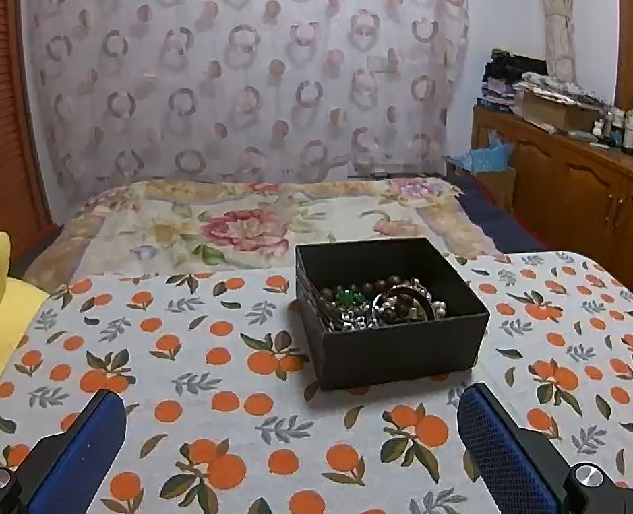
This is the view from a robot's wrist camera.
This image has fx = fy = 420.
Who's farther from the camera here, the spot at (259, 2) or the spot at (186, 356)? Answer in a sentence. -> Looking at the spot at (259, 2) and the spot at (186, 356), the one further back is the spot at (259, 2).
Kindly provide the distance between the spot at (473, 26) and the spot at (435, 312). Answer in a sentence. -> Measured point to point, the spot at (473, 26) and the spot at (435, 312) are 226.3 centimetres apart.
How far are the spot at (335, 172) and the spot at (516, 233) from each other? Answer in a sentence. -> The spot at (335, 172) and the spot at (516, 233) are 125.3 centimetres apart.
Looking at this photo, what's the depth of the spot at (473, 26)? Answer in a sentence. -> Looking through the camera, the spot at (473, 26) is about 197.1 centimetres away.
